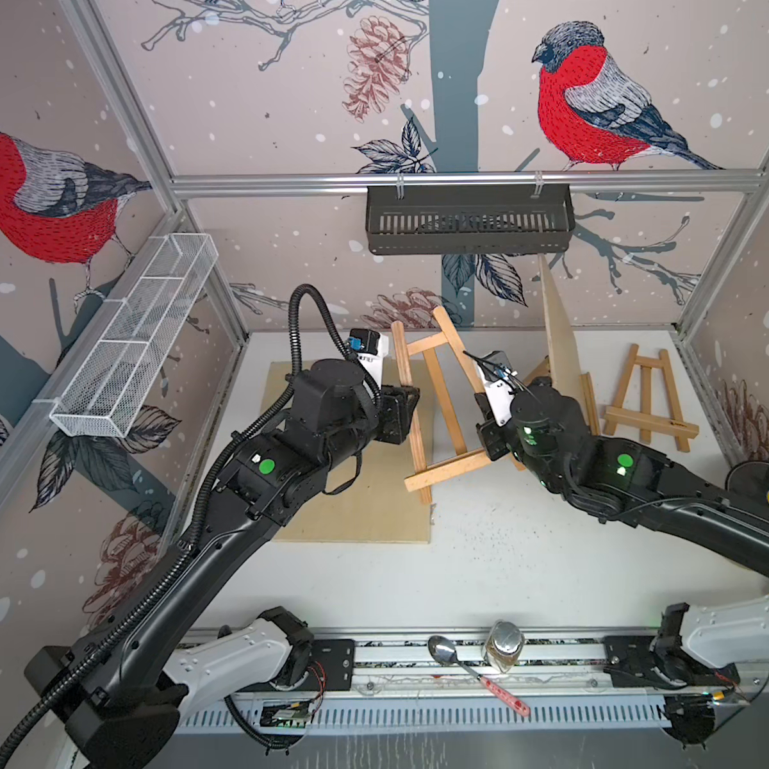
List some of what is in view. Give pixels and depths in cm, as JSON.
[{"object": "metal spoon red handle", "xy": [442, 651], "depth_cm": 75.2}, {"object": "white wire mesh basket", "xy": [100, 401], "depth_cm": 70.6}, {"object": "horizontal aluminium rail", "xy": [538, 186], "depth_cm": 91.6}, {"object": "small metal cup", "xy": [504, 644], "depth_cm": 67.0}, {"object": "black hanging basket", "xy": [408, 220], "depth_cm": 107.8}]
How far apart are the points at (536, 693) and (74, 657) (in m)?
0.626
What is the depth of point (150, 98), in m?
0.828
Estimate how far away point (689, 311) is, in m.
1.211
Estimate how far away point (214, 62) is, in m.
0.796
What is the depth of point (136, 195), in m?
0.880
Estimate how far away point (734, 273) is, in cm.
108.7
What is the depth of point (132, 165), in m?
0.877
